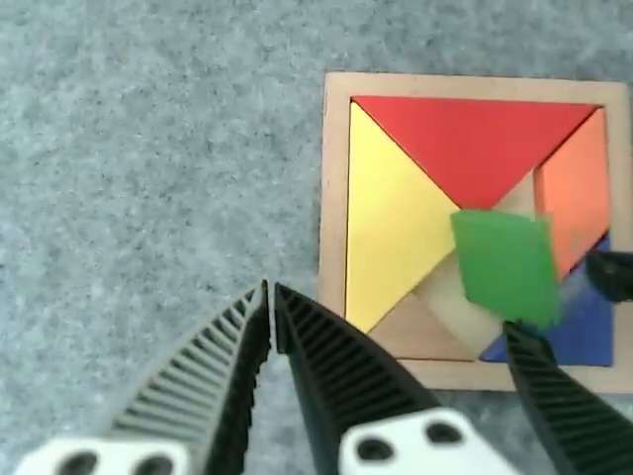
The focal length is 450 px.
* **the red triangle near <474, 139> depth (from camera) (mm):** 174
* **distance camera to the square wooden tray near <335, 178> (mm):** 173
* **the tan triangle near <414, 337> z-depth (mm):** 168
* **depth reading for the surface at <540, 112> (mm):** 175
